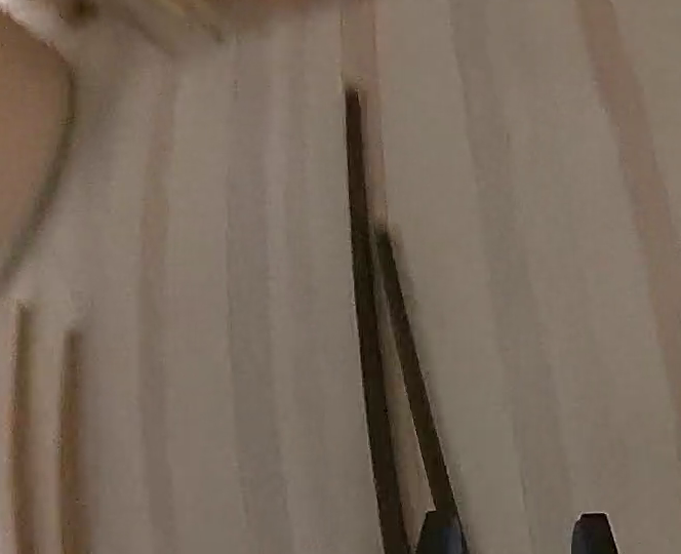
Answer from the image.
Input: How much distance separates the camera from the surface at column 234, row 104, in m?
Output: 0.245 m.
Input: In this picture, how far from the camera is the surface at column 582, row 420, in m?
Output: 0.164 m.
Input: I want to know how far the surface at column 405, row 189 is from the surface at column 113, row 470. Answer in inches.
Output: 6.0 in.
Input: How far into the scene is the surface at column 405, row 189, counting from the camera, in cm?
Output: 20.6 cm.
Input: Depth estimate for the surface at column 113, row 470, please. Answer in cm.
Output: 22.9 cm.
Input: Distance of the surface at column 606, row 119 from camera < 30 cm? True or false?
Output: True.
